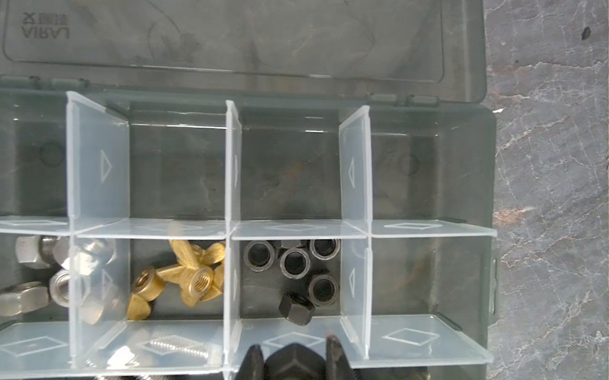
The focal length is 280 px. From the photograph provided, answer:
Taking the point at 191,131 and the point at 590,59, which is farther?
the point at 590,59

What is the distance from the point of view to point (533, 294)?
0.753ft

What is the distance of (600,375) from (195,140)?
36.0 cm

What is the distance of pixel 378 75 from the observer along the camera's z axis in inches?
8.24

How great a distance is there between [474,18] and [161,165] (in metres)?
0.24

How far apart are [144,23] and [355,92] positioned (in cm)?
14.8

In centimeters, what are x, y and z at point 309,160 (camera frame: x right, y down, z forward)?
(0.3, -1.9, 20.0)

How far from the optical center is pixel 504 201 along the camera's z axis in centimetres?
22.5

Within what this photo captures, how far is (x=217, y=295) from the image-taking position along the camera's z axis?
18.2 centimetres

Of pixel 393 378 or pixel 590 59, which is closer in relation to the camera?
pixel 393 378

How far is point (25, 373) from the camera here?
127 millimetres

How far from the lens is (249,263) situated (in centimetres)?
18.2

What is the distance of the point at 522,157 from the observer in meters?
0.23

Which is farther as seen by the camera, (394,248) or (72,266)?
(394,248)

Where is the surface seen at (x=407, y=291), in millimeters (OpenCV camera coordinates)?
(75, 70, 211)

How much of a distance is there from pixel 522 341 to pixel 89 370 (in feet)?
0.96

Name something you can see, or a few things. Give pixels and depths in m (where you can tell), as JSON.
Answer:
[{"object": "clear divider", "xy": [403, 341]}, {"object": "open organizer box", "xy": [425, 167], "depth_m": 0.213}]

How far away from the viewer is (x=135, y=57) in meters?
0.18
